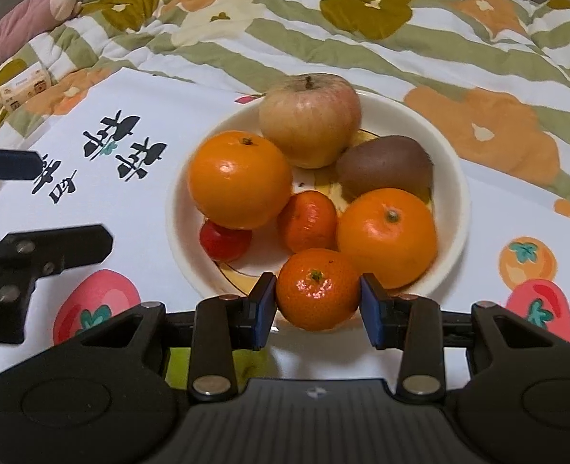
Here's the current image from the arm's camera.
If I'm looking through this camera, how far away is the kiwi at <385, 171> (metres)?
0.217 m

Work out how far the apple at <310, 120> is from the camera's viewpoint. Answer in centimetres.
22.2 cm

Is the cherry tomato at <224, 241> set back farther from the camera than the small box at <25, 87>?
no

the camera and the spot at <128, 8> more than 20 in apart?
yes

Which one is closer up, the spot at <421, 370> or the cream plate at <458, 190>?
the spot at <421, 370>

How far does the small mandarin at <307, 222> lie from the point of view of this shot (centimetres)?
20.8 cm

